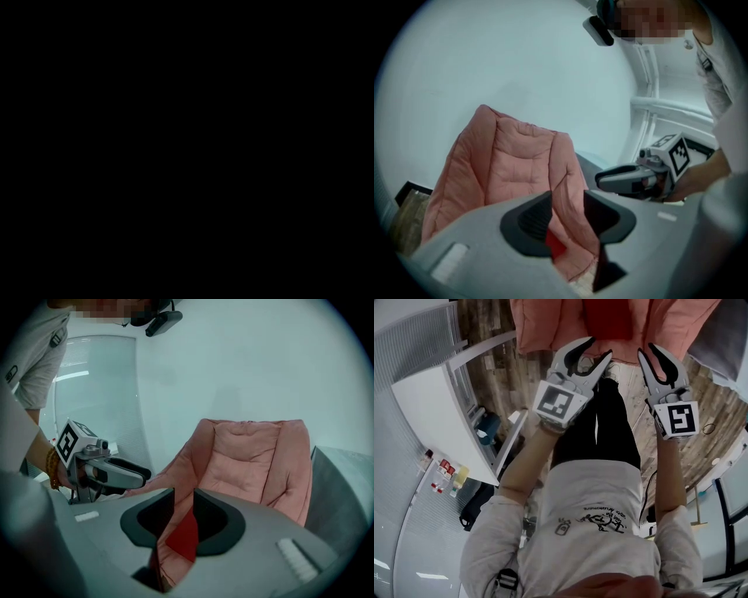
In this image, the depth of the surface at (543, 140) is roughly 536 millimetres.
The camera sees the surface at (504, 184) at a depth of 370 millimetres.
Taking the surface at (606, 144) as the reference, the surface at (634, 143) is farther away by 347 millimetres.
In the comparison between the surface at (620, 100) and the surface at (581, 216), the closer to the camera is the surface at (581, 216).
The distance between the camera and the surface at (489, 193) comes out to 301 millimetres.
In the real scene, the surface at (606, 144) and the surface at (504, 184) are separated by 1371 millimetres, point to point.
